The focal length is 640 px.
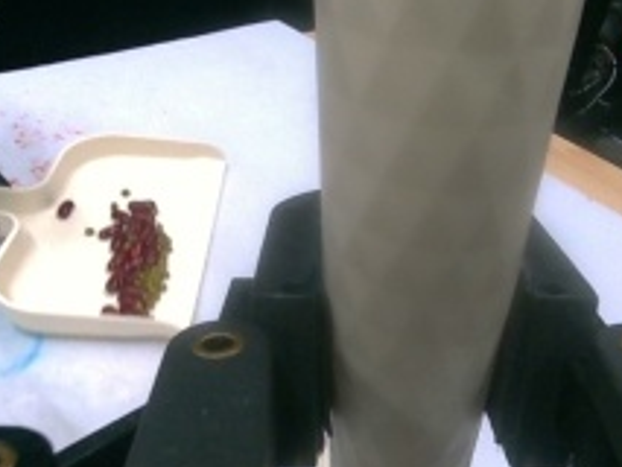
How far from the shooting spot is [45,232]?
38.6 cm

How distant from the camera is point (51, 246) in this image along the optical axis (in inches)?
14.88

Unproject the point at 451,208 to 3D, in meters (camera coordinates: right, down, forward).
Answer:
(0.014, -0.002, 0.062)

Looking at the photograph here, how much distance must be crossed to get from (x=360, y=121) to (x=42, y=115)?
0.486m

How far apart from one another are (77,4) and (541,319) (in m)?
1.159

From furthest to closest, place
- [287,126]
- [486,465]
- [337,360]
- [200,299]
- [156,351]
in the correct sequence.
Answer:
[287,126] → [200,299] → [156,351] → [486,465] → [337,360]

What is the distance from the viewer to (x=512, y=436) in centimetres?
8.1

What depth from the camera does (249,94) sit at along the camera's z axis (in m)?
0.546

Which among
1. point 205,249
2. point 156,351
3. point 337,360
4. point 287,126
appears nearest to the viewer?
point 337,360

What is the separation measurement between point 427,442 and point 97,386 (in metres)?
0.250

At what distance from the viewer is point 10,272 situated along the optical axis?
34.7 centimetres

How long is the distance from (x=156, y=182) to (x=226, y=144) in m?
0.069

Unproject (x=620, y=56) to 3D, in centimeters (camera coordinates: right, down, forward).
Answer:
(92.0, -52.5, 182.7)

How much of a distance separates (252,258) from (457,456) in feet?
0.977

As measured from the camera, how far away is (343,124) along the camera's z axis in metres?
0.062

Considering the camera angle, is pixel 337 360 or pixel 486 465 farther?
pixel 486 465

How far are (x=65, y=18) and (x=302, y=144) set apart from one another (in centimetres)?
76.4

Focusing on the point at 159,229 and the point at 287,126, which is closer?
the point at 159,229

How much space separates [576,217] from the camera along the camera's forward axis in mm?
441

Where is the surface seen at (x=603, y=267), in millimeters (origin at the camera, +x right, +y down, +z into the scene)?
(188, 22, 398)

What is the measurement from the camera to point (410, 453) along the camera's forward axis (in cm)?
8.4

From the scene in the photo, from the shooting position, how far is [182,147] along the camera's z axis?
456 millimetres

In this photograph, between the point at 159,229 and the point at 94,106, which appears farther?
the point at 94,106
